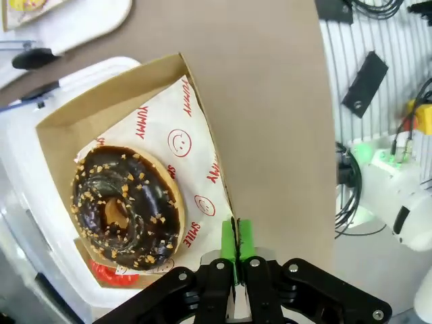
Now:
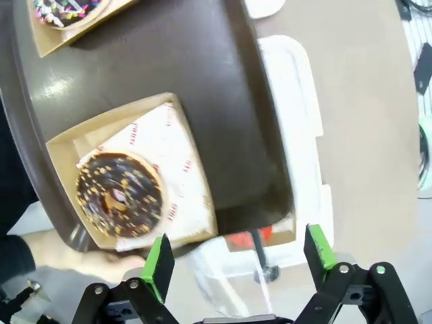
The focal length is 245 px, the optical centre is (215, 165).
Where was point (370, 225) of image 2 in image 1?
hidden
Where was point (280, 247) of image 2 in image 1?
hidden
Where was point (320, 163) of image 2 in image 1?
hidden
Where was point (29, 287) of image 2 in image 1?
out of view
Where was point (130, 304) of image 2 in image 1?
on the gripper
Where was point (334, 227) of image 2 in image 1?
hidden
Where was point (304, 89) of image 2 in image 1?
hidden
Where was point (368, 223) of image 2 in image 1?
hidden
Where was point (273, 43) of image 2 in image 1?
[112, 69]
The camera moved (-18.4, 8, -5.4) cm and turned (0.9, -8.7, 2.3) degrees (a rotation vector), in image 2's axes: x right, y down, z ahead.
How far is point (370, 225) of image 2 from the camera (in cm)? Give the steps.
Match in image 1: hidden, so can't triangulate
Depth ~ 47.7 cm
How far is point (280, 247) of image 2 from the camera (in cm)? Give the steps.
Match in image 1: hidden, so can't triangulate
Depth ~ 49.9 cm
